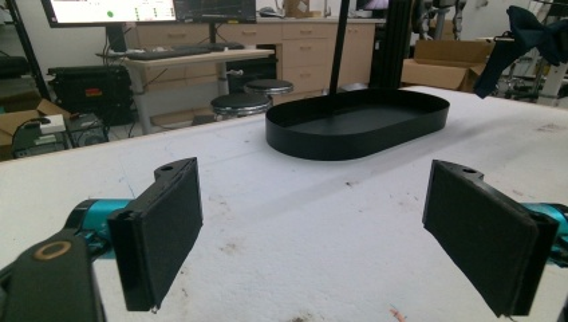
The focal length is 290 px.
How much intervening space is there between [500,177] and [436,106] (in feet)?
0.67

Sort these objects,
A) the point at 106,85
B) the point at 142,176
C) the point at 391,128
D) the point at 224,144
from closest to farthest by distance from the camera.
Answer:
1. the point at 142,176
2. the point at 391,128
3. the point at 224,144
4. the point at 106,85

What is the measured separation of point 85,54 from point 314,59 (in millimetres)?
1842

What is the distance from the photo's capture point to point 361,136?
32.4 centimetres

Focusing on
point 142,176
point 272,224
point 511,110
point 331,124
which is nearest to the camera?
point 272,224

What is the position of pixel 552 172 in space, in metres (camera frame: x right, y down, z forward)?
(0.293, 0.012, 0.315)

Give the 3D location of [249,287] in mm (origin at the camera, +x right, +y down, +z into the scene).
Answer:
(-20, 74, 169)

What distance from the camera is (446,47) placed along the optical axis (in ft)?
6.84

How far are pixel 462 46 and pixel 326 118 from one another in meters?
2.11

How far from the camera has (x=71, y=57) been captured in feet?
7.29

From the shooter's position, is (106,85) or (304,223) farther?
(106,85)

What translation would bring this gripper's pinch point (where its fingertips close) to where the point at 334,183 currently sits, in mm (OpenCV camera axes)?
(41, 14, 179)

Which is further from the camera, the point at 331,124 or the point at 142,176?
the point at 331,124

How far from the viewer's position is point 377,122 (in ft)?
1.52

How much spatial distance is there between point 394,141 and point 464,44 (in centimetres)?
217.2

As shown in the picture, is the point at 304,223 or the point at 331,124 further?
the point at 331,124

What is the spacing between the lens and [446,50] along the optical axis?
2095 mm

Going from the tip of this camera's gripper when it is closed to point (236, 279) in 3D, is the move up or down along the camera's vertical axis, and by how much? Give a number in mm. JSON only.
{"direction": "down", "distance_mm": 64}

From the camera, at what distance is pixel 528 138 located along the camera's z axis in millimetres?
409

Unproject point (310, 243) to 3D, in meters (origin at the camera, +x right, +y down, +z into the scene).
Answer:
(0.018, 0.058, 0.206)

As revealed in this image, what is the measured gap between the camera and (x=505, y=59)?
341mm

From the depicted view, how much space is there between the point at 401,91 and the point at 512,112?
0.23 meters

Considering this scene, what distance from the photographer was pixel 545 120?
0.50 metres

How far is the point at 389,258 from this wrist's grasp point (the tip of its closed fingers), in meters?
0.11

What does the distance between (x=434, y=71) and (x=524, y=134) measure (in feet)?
6.17

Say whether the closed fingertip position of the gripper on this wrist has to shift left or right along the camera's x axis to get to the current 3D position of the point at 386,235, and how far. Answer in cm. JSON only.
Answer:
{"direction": "right", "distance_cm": 6.6}

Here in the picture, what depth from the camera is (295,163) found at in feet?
1.11
